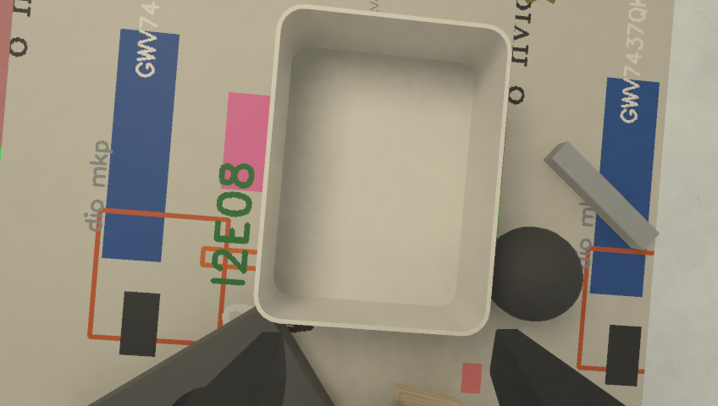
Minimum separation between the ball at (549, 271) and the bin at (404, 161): 0.5 centimeters
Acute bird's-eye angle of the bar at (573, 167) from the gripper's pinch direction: 45 deg
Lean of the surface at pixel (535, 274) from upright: 68 deg
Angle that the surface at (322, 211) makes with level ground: 0 deg
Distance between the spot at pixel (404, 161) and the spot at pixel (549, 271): 7.7 centimeters
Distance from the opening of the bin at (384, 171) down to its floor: 4.0 centimeters
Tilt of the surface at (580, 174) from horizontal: 0 deg
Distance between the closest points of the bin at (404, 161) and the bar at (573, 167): 3.5 centimeters
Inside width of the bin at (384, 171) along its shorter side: 8.4 centimeters
